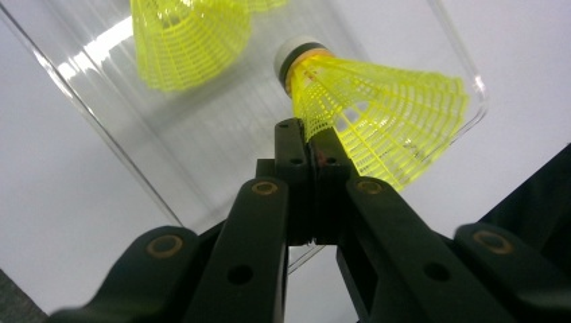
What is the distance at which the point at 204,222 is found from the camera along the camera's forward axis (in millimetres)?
197

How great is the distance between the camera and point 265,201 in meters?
0.07

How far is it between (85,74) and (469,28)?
275 mm

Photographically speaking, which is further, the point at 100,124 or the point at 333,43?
the point at 333,43

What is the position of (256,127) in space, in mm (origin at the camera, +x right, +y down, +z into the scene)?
(-20, -24, 199)

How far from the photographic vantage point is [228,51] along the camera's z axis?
182mm

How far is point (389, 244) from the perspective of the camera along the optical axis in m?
0.06

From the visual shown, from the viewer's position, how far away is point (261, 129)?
0.20m

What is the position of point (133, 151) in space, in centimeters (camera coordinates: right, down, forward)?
(-9.6, -0.7, 18.4)

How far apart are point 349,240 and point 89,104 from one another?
17.6cm

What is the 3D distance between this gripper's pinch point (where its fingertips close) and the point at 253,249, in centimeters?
5.5

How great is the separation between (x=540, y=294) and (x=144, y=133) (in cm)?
19.3

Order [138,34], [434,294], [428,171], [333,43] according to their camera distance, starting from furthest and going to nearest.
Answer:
1. [428,171]
2. [333,43]
3. [138,34]
4. [434,294]

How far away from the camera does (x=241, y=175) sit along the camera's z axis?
0.20 m

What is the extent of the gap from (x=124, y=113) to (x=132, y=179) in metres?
0.04

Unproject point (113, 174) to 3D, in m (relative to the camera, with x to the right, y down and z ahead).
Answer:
(-0.108, 0.008, 0.182)

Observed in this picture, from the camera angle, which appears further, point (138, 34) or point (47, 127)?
point (47, 127)

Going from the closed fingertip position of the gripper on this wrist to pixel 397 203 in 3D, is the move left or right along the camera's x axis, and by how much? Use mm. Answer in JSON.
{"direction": "right", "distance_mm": 24}

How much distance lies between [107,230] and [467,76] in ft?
0.94

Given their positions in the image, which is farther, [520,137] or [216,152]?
[520,137]

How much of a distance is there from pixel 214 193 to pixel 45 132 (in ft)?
0.35

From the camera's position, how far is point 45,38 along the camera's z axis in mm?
169

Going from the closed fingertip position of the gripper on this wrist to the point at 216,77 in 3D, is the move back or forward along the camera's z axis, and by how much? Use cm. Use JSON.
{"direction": "forward", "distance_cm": 8.3}

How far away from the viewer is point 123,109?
0.592 feet

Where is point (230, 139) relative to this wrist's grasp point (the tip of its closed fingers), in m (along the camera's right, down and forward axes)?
(-0.041, -0.010, 0.088)

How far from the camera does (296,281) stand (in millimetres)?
215

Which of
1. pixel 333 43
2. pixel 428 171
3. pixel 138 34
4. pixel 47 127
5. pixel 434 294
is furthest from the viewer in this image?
pixel 428 171
